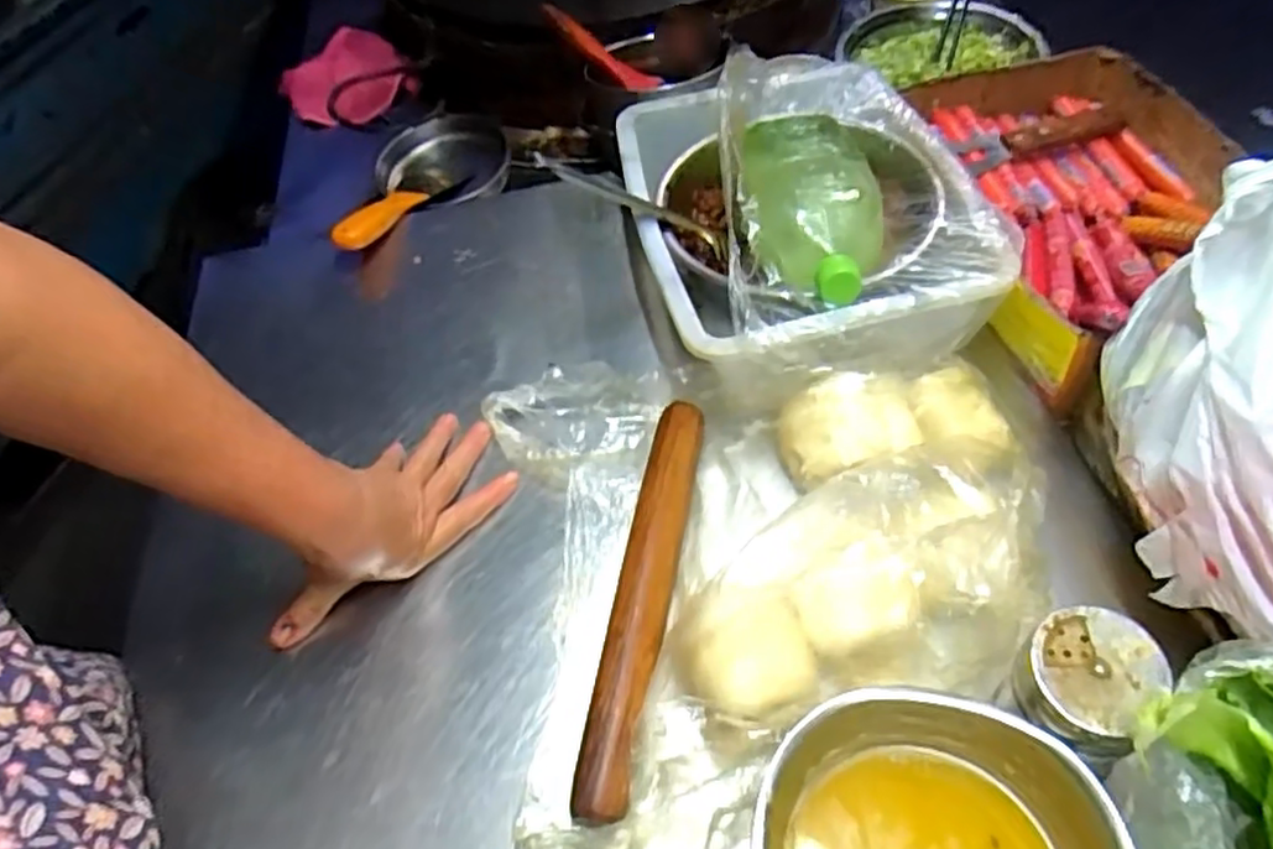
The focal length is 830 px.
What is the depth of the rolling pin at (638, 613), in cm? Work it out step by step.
Opposite edges: (686, 400), (593, 826)
Physical span ≈ 27.6 cm
Span in pixels = √((686 − 593)² + (826 − 400)²) = 436 px
Distance = focal length × physical span ÷ span in pixels = 830 × 27.6 ÷ 436 = 52.5 cm
